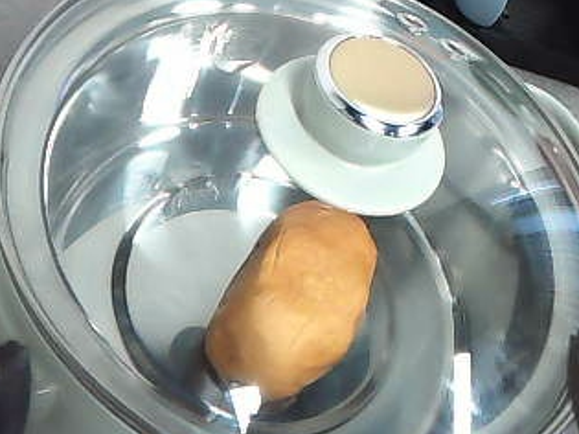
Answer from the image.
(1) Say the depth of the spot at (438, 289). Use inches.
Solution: 16.8 in
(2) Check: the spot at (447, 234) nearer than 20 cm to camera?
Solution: no
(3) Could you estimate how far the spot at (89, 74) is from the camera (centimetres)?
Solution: 33.2 cm
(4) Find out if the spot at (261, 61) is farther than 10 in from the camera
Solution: yes
